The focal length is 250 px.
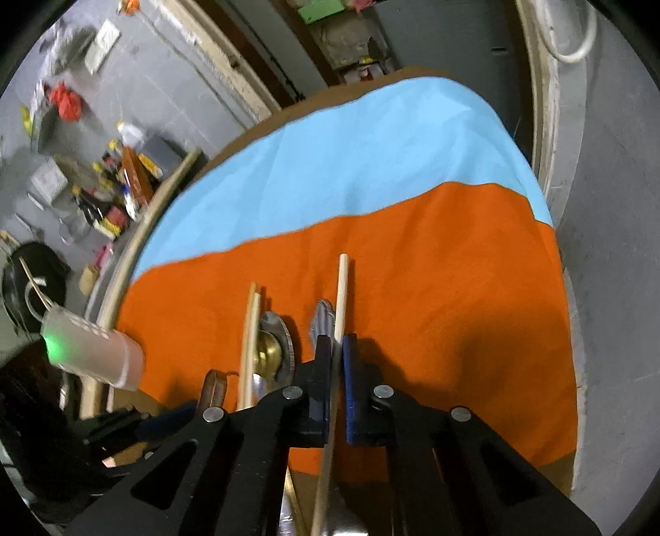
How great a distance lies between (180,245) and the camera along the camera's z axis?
0.259 meters

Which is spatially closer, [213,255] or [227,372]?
[227,372]

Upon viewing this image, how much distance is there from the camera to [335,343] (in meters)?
0.119

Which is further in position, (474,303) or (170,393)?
(170,393)

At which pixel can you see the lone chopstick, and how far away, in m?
(340, 296), 0.134 m

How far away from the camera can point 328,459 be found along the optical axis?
97 mm

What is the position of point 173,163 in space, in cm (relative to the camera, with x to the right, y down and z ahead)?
(-44.9, -32.4, 56.4)

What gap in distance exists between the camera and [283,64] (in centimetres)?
122.7

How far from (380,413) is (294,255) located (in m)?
0.123

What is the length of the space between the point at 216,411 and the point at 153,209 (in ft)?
2.089

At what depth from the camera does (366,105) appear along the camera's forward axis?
0.657 feet

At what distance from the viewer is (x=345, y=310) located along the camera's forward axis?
0.131m

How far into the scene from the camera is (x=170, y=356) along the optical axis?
0.192 m

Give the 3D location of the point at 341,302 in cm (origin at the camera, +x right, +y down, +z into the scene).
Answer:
(0.5, 1.2, 13.2)

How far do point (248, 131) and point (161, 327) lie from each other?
283 millimetres

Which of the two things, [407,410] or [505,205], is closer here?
[407,410]

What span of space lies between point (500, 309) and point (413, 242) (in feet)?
0.198

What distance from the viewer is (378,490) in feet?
0.281
